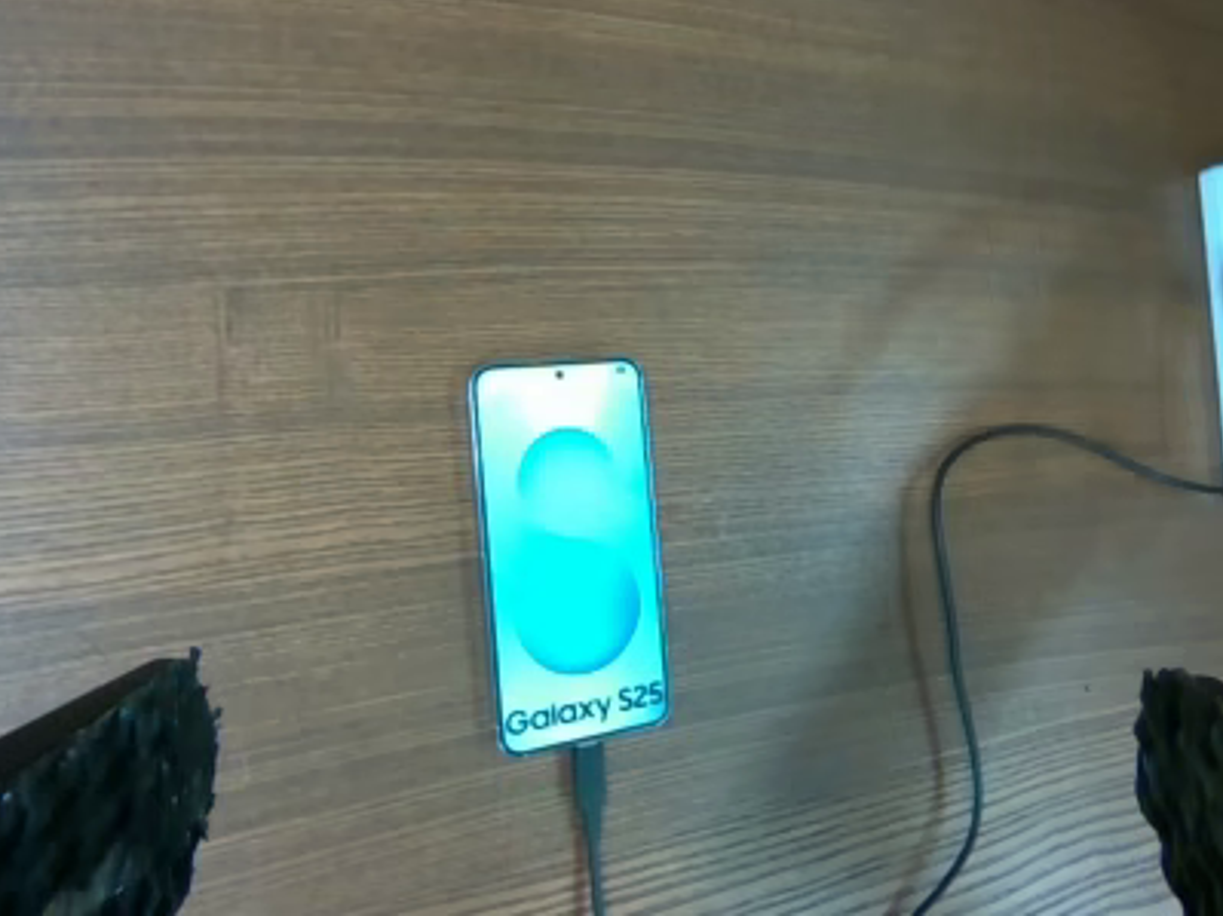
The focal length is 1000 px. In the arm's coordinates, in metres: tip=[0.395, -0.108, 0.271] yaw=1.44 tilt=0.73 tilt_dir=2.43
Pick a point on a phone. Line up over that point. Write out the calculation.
Phone: at (565, 516)
Going straight down, the gripper lands at: (330, 561)
Error right in the image ≈ 0.083 m
Error up in the image ≈ 0.017 m
Image right, in the arm's axes = (cos(yaw), sin(yaw)) = (cos(1.44), sin(1.44)) = (0.130, 0.991)
Image up, in the arm's axes = (-sin(yaw), cos(yaw)) = (-0.991, 0.130)
Move = error right · image right + error up · image up = 0.083 · (0.130, 0.991) + 0.017 · (-0.991, 0.130) = (-0.006, 0.084) m
New position = tip + move = (0.395, -0.108) + (-0.006, 0.084) = (0.389, -0.024) m
Length of the move = √((-0.006)² + 0.084²) = 0.084 m
Lined up before the move (within 0.02 m)? 0.084 ≥ 0.02, so no
